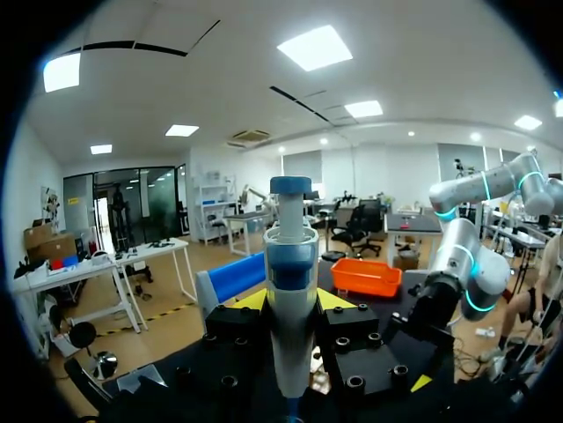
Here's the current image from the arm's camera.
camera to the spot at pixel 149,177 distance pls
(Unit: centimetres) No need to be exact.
roughly 435 cm
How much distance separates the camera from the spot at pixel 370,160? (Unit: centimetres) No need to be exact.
roughly 490 cm
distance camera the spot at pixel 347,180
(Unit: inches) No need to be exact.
roughly 214 in
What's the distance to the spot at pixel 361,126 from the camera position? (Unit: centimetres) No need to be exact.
roughly 346 cm
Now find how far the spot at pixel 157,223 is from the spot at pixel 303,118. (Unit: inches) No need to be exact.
roughly 195 in
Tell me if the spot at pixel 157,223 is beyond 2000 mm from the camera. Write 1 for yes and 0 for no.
1
